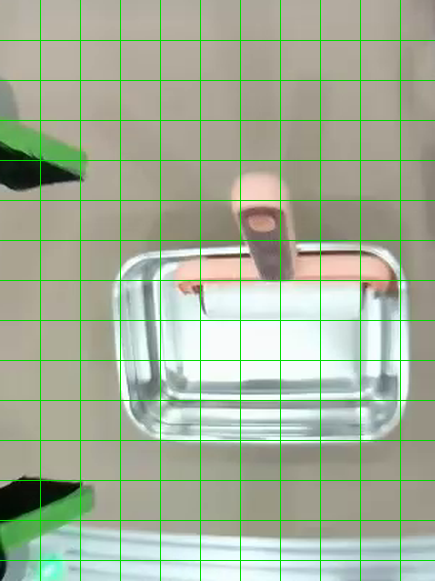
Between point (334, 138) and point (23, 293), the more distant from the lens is point (23, 293).
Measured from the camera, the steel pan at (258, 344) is thirty-eight centimetres away.
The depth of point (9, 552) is ten centimetres.
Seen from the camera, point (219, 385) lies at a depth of thirty-nine centimetres.
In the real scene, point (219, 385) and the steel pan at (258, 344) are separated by four centimetres, point to point.
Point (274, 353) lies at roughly thirty-eight centimetres from the camera.
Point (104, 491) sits forty-three centimetres from the camera.
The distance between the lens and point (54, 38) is thirty-seven centimetres.
